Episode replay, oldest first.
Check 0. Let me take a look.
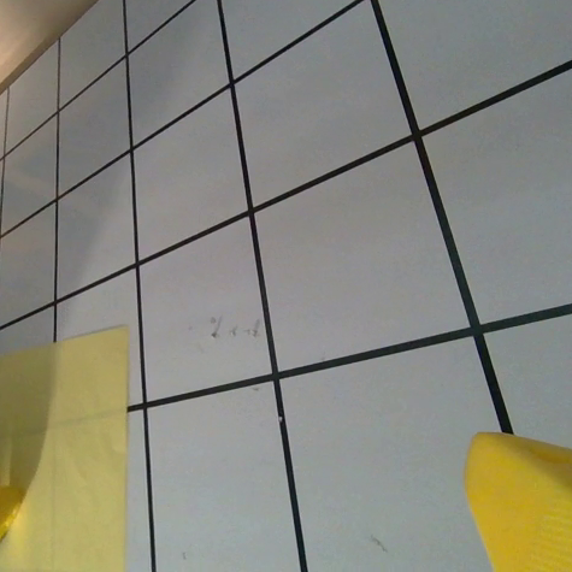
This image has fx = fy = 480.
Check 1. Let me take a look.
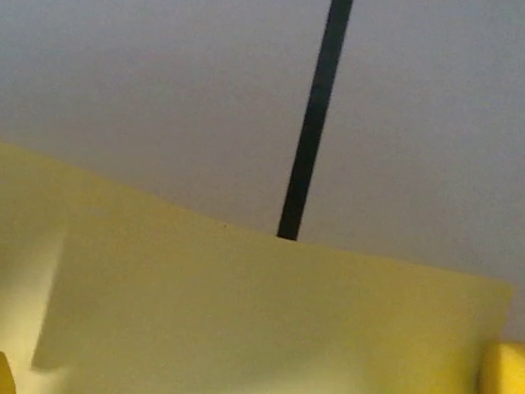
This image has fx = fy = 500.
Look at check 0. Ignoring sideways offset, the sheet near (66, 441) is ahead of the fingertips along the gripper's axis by 195 millimeters.
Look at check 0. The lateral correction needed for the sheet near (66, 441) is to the left.
